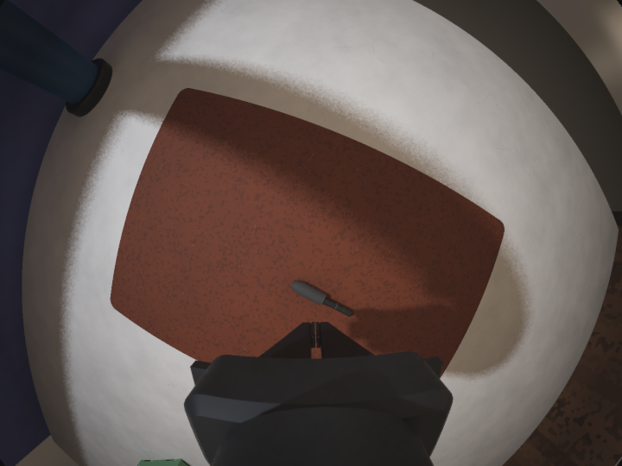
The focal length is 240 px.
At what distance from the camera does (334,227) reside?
0.21 metres

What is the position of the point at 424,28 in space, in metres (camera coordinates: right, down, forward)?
(0.148, -0.267, 0.205)

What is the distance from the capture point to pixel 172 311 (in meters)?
0.21

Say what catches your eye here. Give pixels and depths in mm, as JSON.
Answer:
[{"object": "plug", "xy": [318, 297], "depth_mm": 199}]

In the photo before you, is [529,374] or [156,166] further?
[529,374]

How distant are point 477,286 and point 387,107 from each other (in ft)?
0.70

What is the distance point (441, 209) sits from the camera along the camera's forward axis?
210 mm

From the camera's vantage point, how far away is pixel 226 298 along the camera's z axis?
0.21 m

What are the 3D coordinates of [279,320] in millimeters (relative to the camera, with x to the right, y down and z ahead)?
(-29, 81, 210)

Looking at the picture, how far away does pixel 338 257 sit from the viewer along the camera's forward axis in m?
0.21

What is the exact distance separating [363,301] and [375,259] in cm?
4.1

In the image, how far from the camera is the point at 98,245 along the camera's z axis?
20.6cm

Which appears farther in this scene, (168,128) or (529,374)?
(529,374)

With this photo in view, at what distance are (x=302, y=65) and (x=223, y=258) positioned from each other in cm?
20.9

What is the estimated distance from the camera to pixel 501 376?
0.726 feet

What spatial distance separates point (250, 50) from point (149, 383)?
41.4 centimetres

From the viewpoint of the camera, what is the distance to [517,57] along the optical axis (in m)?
1.05
